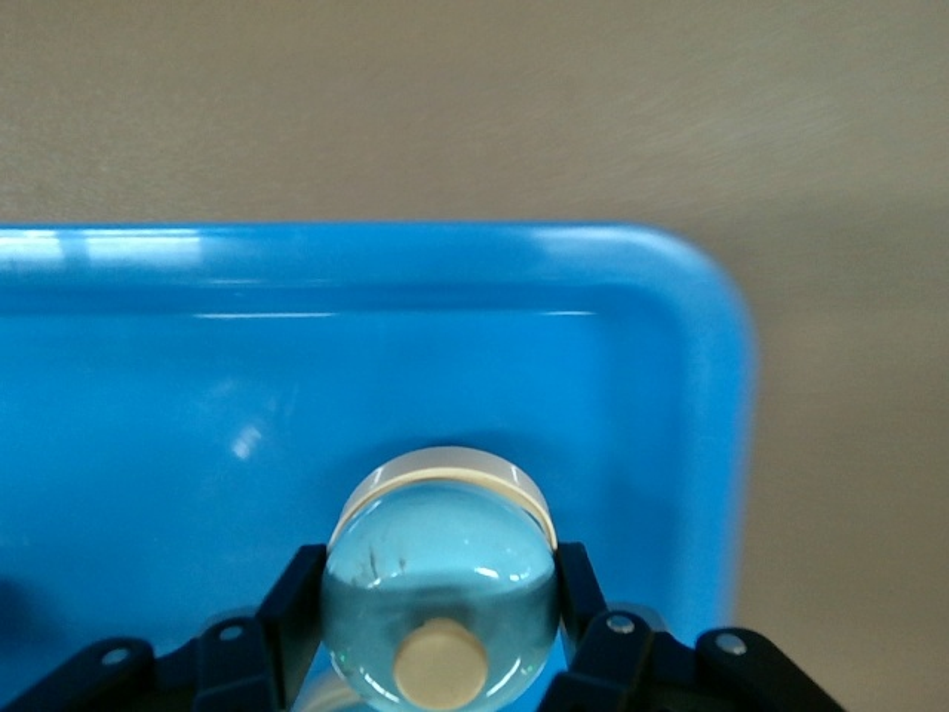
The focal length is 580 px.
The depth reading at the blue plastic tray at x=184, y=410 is 16.5 cm.
